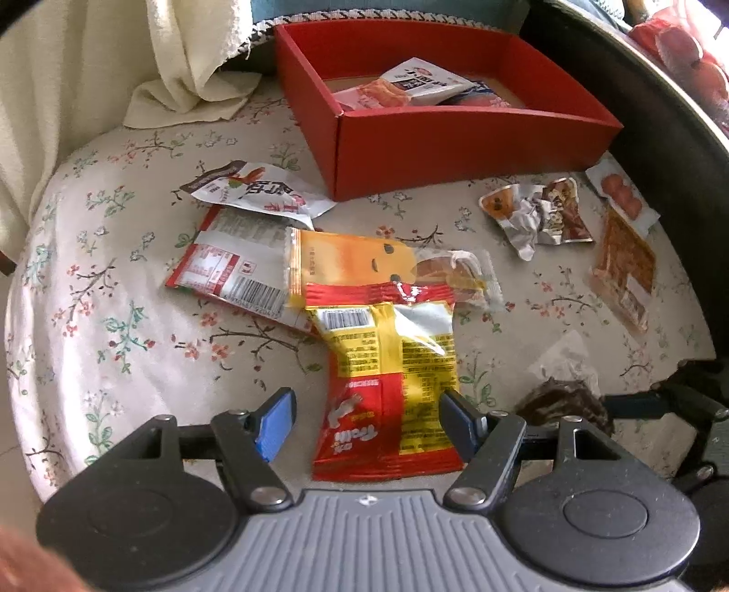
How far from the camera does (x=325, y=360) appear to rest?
176mm

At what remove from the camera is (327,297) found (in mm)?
166

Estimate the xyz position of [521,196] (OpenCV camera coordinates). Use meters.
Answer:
(0.113, -0.087, 0.221)

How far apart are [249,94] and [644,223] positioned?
420 mm

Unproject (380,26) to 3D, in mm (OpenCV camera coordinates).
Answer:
(14, -284, 242)

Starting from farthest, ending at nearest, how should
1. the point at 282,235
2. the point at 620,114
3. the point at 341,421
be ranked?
the point at 620,114
the point at 282,235
the point at 341,421

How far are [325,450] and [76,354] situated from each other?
0.16m

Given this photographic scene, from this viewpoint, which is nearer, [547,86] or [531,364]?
[531,364]

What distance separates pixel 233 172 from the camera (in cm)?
20.6

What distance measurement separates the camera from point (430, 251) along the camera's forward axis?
0.663ft

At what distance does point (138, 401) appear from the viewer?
5.97 inches

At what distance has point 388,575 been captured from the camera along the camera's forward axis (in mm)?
41

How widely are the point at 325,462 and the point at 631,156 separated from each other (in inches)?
17.00

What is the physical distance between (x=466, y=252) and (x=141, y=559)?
220 mm

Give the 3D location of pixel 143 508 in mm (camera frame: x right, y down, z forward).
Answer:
(-44, 38, 48)

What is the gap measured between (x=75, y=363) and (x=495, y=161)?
322mm

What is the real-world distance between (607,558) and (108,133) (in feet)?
1.36

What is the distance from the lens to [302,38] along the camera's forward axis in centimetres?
23.2

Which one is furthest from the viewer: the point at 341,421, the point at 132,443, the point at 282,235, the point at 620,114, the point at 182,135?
the point at 620,114

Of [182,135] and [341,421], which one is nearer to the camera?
[341,421]

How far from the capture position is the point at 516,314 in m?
0.20

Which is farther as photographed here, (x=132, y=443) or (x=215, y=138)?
(x=215, y=138)

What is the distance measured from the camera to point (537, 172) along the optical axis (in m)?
0.26
